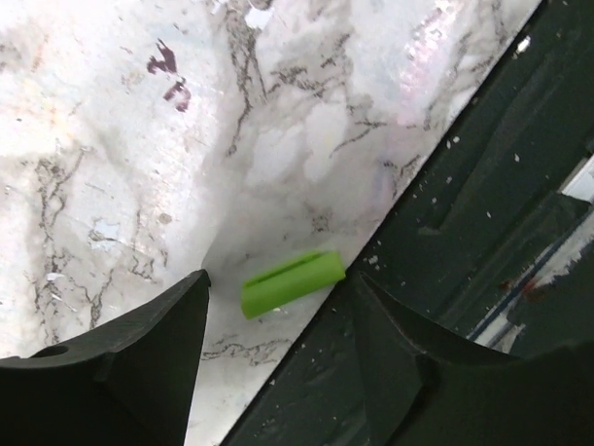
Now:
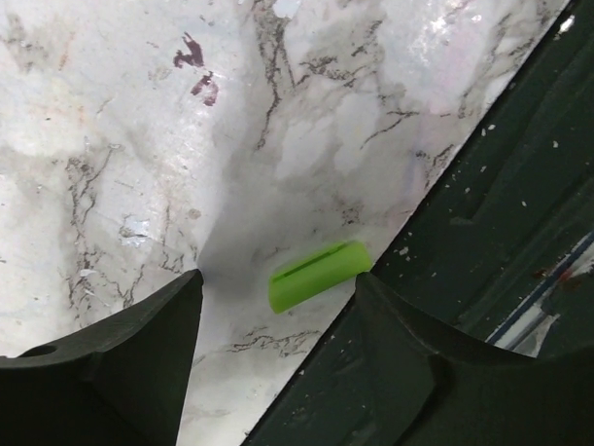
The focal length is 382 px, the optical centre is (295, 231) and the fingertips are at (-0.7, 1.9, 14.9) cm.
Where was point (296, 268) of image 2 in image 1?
[270, 274]
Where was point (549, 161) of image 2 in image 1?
[511, 174]
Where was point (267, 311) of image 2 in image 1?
[238, 318]
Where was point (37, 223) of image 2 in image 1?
[4, 225]
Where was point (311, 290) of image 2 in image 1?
[285, 297]
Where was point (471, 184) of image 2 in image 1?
[437, 195]
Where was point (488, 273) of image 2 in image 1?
[456, 283]
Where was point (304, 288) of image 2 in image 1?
[278, 295]
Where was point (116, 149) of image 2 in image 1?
[87, 152]
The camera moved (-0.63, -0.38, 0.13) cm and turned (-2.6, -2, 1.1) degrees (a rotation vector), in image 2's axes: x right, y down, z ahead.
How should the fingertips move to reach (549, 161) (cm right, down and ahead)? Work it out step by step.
In image 1: (511, 174)
Lens distortion: small, but there's too little parallax to triangulate reliably
Depth by eye ≈ 13.1 cm
Right of the camera = (x − centre x) × depth ÷ focal length = (549 − 295) × 13.1 ÷ 382 = 8.7 cm
Down from the camera = (y − centre y) × depth ÷ focal length = (161 − 231) × 13.1 ÷ 382 = -2.4 cm
From the fingertips = (right, down, depth) − fingertips = (8.7, -2.4, 13.1) − (-0.7, 1.9, 14.9) = (9.4, -4.3, -1.8) cm
Would the fingertips close on that exact spot? no
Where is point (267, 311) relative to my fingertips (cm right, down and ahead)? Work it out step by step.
In image 1: (238, 318)
Lens distortion: small, but there's too little parallax to triangulate reliably
Depth by eye ≈ 15.9 cm
Right of the camera = (x − centre x) × depth ÷ focal length = (267 − 295) × 15.9 ÷ 382 = -1.2 cm
Down from the camera = (y − centre y) × depth ÷ focal length = (311 − 231) × 15.9 ÷ 382 = 3.3 cm
From the fingertips = (right, down, depth) − fingertips = (-1.2, 3.3, 15.9) − (-0.7, 1.9, 14.9) = (-0.5, 1.4, 1.0) cm
Would the fingertips close on that exact spot? maybe
